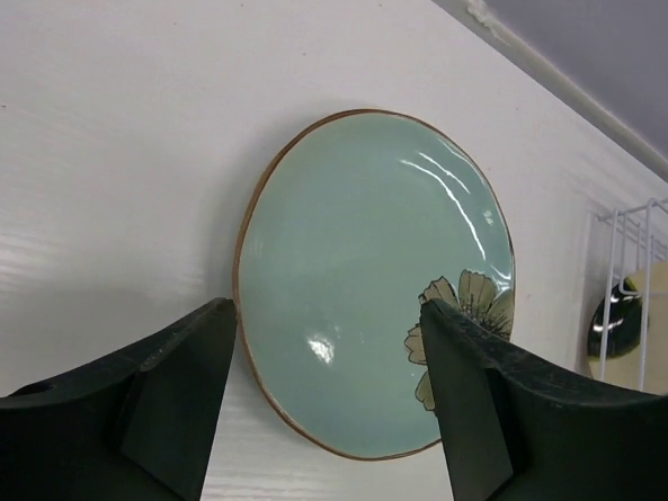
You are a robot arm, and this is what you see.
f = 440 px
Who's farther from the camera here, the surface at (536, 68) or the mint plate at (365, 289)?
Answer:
surface at (536, 68)
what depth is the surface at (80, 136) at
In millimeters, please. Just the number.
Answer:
189
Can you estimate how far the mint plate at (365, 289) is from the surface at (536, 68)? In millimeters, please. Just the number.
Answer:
273
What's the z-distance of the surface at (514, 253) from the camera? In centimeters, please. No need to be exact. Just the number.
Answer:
31
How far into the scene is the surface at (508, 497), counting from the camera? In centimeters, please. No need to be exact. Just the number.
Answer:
7
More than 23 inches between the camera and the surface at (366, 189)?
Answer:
No
